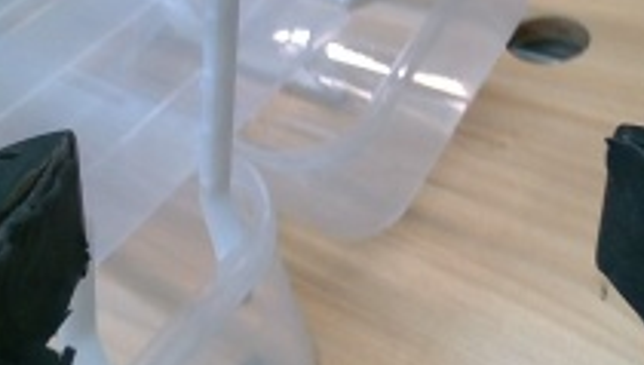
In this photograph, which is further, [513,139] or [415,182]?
[513,139]

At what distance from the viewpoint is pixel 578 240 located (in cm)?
31.2

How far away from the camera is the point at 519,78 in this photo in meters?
0.394

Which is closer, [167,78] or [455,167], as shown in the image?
[167,78]

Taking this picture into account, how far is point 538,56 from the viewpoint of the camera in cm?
40.4

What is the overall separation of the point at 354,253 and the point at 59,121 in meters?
0.153

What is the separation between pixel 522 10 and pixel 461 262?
5.25 inches

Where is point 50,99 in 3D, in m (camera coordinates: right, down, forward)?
(-0.109, -0.033, 0.259)

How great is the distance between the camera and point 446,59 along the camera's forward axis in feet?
0.973

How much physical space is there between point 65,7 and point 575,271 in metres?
0.266

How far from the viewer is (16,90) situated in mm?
268

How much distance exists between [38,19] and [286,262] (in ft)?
0.557

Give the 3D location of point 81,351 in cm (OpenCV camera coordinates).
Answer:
(-6.5, 4.5, 18.3)

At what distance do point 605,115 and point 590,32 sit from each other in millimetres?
75

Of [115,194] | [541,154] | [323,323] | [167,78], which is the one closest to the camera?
[115,194]

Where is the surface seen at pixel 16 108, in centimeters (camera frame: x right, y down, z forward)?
(-12.2, -2.9, 25.8)

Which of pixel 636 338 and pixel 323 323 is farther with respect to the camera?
pixel 323 323

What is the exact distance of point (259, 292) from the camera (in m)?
0.235

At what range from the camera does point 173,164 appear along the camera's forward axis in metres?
0.219

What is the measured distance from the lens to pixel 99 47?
281 millimetres

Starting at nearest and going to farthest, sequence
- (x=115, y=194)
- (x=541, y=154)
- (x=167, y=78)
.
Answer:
(x=115, y=194) < (x=167, y=78) < (x=541, y=154)

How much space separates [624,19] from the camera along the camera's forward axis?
16.16 inches

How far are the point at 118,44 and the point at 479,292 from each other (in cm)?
19.2
